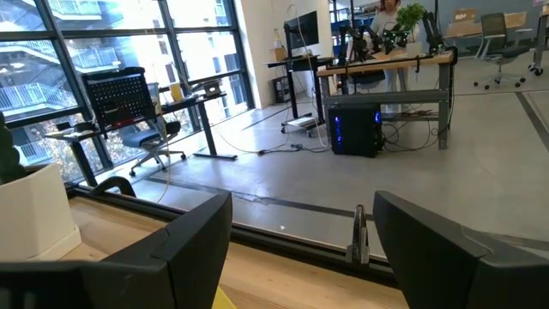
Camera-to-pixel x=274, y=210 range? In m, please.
1.93
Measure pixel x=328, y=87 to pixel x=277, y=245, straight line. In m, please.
2.62
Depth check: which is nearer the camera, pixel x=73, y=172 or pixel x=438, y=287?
pixel x=438, y=287
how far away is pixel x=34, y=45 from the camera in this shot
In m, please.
2.65
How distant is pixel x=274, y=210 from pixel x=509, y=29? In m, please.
3.92
